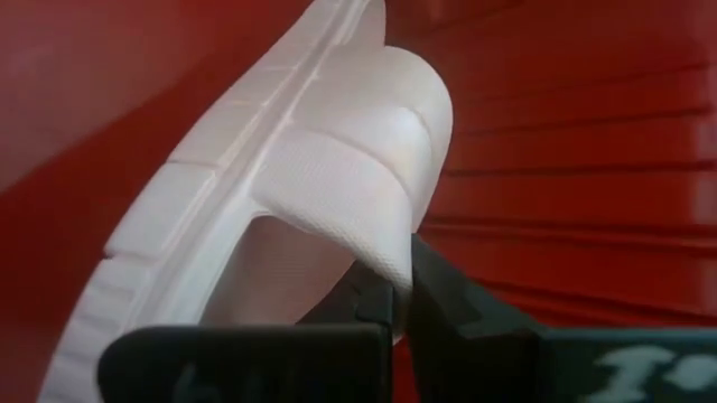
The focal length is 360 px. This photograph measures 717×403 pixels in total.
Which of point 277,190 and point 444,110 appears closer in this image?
point 277,190

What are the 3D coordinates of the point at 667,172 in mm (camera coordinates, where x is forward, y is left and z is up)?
(133, -115, 10)

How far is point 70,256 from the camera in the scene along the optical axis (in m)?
0.144

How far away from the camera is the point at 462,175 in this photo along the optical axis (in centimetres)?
18.7

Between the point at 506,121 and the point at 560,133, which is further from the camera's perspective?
the point at 506,121

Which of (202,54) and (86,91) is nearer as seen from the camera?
(86,91)

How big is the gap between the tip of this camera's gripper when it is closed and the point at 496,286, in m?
0.057

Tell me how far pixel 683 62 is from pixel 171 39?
0.235 meters

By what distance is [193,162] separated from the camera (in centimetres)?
8.5

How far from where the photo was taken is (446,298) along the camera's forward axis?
70mm

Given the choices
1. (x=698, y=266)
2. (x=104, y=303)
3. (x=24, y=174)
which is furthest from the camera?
(x=24, y=174)

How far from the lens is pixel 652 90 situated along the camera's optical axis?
0.517ft

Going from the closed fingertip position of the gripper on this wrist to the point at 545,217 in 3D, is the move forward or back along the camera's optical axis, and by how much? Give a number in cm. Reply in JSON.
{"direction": "forward", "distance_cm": 3.9}

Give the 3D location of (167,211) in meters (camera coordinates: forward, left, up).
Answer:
(0.080, 0.042, -0.002)

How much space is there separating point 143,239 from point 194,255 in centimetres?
1.1

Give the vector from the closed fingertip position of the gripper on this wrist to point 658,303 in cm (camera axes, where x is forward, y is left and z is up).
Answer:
(0.1, -8.2, -1.3)

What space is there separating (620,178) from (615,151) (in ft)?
0.048

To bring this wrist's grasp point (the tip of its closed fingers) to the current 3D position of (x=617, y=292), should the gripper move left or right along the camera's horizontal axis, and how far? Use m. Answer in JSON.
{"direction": "right", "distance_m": 0.075}

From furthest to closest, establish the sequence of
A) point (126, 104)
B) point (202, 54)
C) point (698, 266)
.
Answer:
1. point (202, 54)
2. point (126, 104)
3. point (698, 266)

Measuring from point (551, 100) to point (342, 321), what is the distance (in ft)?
0.573

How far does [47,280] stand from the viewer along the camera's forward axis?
0.457ft

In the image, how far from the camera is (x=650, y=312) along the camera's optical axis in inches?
4.40

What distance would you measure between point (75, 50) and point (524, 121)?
20.7 cm

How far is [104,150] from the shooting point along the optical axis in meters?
0.153

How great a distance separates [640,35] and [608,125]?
6.2cm

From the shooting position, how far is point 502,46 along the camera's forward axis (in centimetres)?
22.3

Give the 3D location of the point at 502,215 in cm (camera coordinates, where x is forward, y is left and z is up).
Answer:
(15.9, -6.3, -0.6)
